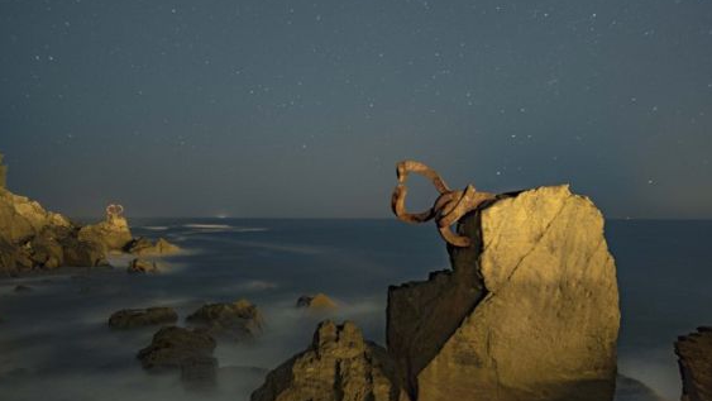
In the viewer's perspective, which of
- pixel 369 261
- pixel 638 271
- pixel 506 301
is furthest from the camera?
pixel 369 261

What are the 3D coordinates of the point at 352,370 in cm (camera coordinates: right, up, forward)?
(-5, -223, 591)

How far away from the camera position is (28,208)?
35.5 metres

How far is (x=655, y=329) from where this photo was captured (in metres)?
17.6

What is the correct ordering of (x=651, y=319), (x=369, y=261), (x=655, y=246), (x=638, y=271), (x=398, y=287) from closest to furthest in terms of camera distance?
1. (x=398, y=287)
2. (x=651, y=319)
3. (x=638, y=271)
4. (x=369, y=261)
5. (x=655, y=246)

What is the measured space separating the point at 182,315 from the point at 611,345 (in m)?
14.5

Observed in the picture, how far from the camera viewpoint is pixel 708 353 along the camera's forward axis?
5716mm

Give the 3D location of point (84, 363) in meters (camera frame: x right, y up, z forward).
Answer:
(-6.60, -3.97, 10.83)

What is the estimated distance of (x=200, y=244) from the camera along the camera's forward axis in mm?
60159

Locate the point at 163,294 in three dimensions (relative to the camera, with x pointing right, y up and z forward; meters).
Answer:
(-9.21, -4.50, 21.42)

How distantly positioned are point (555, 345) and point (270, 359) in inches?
320

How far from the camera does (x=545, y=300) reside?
5.68m

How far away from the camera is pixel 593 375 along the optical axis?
232 inches

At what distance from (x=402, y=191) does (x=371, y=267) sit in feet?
110

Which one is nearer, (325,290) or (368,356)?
(368,356)

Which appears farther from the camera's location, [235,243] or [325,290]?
[235,243]

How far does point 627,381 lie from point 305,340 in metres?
8.58

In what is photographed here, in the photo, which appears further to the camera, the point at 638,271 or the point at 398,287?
the point at 638,271

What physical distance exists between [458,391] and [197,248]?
51131 mm

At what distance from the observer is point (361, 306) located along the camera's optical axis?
2056 cm

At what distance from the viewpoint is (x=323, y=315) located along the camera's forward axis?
17230mm

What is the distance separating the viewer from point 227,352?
1150cm

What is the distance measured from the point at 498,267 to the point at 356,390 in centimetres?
237
